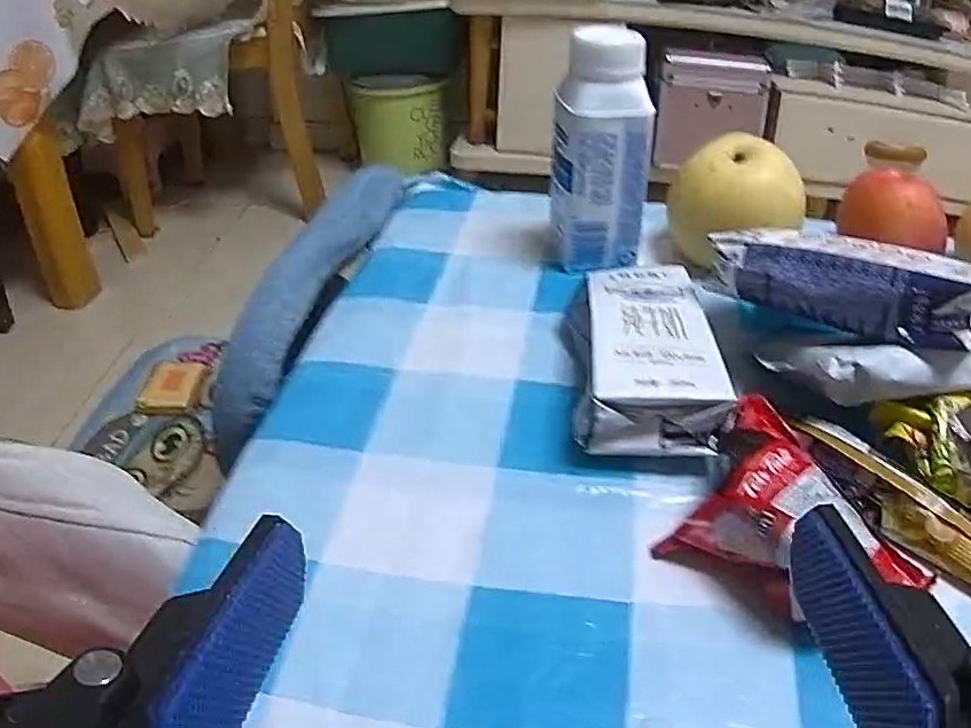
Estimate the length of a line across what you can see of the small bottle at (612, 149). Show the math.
Physical span ≈ 5.2 cm
Edges: (553, 146), (650, 151)
Span in pixels = sqrt((650 - 553)^2 + (151 - 146)^2) = 97 px
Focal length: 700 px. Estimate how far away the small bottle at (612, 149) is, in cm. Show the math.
Distance from the camera = focal length * physical span / span in pixels = 700 * 5.2 / 97 = 37.5 cm
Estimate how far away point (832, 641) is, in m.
0.093
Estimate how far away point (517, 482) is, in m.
0.272
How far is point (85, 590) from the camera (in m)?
0.240
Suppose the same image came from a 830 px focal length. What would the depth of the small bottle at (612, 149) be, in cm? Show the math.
Distance from the camera = focal length * physical span / span in pixels = 830 * 5.2 / 97 = 44.5 cm
